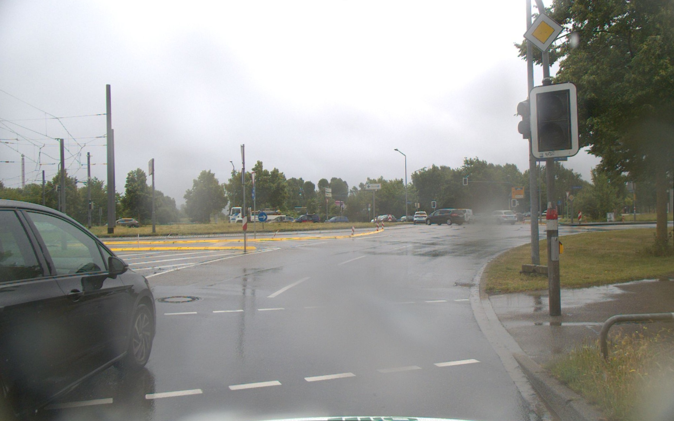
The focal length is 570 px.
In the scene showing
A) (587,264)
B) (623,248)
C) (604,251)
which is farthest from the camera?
(623,248)

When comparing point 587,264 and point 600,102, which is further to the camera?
point 600,102

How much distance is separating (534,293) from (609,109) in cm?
811

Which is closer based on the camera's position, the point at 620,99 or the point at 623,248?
the point at 620,99

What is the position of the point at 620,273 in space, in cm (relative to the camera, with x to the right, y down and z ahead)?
(611, 139, 1246)

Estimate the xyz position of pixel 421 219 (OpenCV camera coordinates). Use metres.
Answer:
(9.57, 1.45, 68.67)

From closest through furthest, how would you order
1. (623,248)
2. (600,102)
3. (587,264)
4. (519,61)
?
(519,61) < (587,264) < (600,102) < (623,248)

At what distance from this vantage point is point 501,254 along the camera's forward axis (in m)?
17.2

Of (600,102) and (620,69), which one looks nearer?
(600,102)

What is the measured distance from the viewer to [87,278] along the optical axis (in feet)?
14.5

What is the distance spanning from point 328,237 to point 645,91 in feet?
56.1

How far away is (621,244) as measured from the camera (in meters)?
21.6

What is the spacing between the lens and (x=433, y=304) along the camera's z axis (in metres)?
9.45

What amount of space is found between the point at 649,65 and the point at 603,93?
110 inches

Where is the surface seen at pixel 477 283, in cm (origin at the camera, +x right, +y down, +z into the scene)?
(290, 157, 1215)

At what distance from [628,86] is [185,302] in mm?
12758

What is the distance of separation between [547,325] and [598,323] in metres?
0.67

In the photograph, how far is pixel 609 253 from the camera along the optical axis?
698 inches

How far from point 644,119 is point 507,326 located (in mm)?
11229

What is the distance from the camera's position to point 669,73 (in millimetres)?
13975

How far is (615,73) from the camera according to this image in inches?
679

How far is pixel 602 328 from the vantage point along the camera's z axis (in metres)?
7.13

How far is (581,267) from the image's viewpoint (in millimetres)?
13816
